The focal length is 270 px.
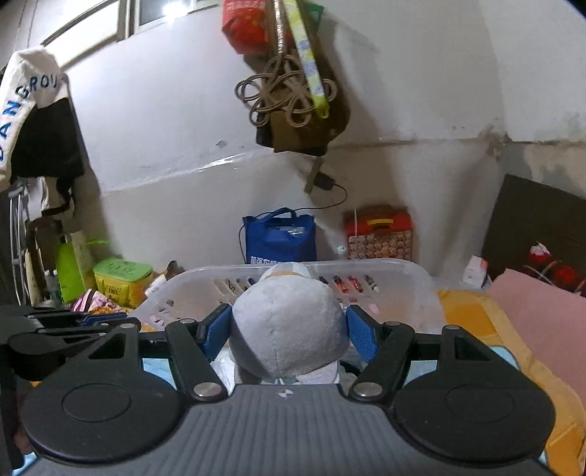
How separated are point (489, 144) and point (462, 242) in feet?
1.51

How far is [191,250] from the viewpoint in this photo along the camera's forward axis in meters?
1.09

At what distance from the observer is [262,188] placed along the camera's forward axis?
3.257 feet

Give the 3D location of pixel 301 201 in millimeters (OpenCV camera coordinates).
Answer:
(42, -163, 1008)

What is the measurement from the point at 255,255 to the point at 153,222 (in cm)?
48.7

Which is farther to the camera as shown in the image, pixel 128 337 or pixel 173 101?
pixel 173 101

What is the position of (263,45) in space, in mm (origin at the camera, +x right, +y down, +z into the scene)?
(-83, -619, 678)

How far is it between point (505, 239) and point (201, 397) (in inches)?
47.17

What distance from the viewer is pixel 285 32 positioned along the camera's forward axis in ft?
1.98

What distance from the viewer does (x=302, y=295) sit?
0.12m

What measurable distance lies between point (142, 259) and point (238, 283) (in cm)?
100.0

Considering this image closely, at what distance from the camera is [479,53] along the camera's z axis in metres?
0.74

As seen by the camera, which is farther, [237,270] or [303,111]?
[303,111]

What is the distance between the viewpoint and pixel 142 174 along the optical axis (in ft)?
3.22

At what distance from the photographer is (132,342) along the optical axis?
0.07 metres

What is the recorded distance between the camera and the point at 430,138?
2.969 ft

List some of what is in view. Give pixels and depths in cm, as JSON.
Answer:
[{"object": "plush toy", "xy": [289, 330], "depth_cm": 11.5}]
